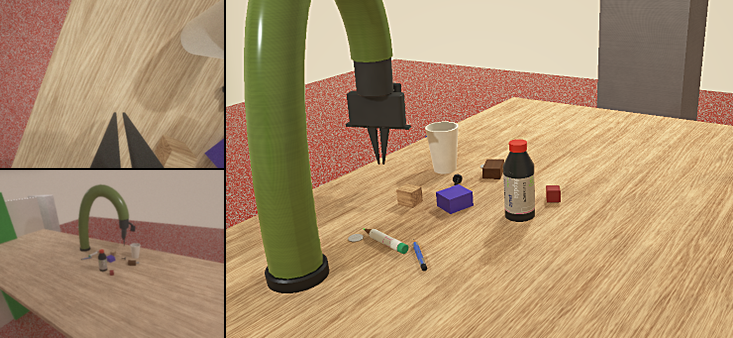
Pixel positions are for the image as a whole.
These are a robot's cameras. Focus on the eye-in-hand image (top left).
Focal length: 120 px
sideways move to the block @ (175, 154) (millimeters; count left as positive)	-73
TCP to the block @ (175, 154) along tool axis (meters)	0.013
